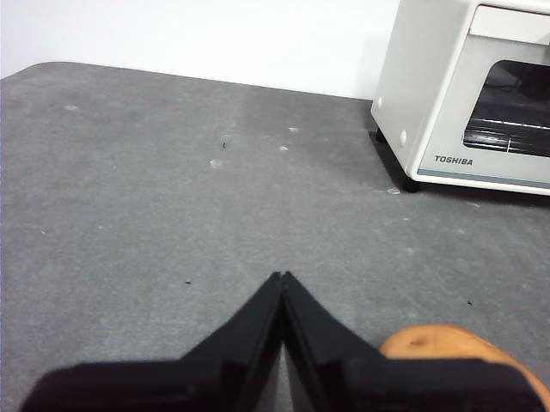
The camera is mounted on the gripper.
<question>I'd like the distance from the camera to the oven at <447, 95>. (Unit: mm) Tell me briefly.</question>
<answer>Around 369 millimetres.</answer>
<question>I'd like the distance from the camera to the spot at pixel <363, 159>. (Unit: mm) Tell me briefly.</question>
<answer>Around 511 millimetres.</answer>
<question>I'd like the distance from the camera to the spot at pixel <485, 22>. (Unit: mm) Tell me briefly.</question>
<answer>Around 333 millimetres.</answer>
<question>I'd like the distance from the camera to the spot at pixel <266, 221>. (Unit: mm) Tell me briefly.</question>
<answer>Around 365 millimetres.</answer>
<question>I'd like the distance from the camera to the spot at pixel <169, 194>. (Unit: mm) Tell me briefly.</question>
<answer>Around 381 millimetres.</answer>
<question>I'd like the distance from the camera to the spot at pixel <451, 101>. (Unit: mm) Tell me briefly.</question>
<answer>Around 372 millimetres.</answer>
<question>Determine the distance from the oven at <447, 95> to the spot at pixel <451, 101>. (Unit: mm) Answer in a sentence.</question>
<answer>I'd say 8 millimetres.</answer>
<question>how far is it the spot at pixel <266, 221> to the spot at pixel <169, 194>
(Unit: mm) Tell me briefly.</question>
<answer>Close to 100 millimetres.</answer>
